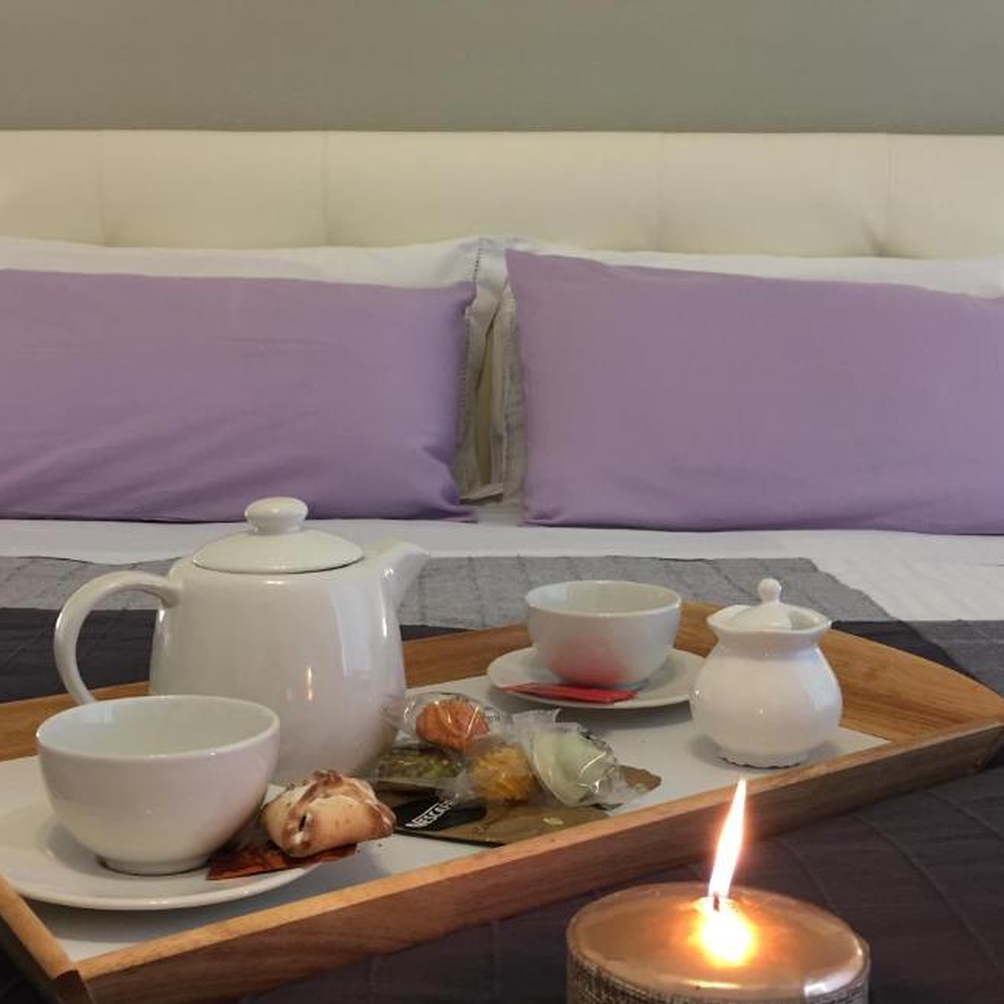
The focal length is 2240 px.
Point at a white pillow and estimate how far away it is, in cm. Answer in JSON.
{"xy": [288, 268], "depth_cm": 247.7}
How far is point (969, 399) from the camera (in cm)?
224.9
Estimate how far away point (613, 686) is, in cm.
132.9
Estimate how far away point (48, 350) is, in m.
2.255
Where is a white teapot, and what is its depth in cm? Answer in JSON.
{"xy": [277, 633], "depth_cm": 114.9}
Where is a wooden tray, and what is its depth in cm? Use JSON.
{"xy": [446, 888], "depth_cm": 101.2}
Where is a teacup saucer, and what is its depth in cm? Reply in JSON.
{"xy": [85, 874], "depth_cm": 103.7}
